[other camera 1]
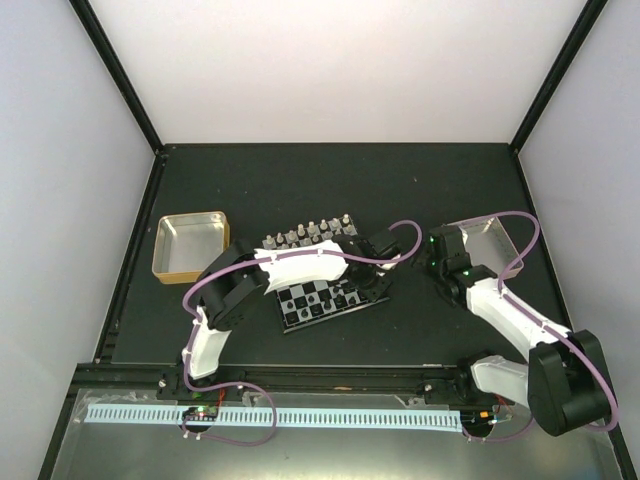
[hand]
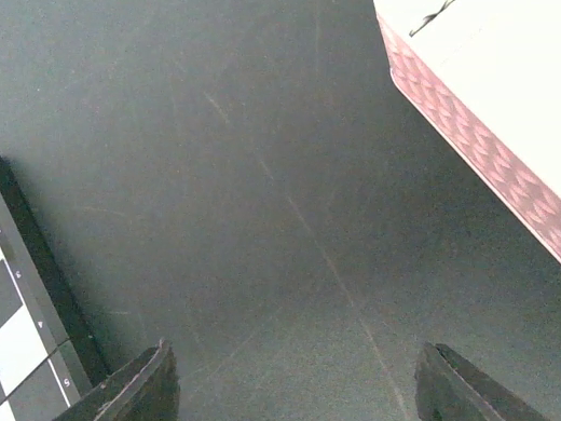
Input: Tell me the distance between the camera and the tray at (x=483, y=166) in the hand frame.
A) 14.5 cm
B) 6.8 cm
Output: A
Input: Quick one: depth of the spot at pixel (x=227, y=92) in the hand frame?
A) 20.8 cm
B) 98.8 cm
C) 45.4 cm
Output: A
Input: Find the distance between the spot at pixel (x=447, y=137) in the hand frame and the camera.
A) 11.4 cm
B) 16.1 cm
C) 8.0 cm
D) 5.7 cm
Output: B
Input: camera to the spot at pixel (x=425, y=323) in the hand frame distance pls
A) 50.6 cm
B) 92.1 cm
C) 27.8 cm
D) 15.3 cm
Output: D
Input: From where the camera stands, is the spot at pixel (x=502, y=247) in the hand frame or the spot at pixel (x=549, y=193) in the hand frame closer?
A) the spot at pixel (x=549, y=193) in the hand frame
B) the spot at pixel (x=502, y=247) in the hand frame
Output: A
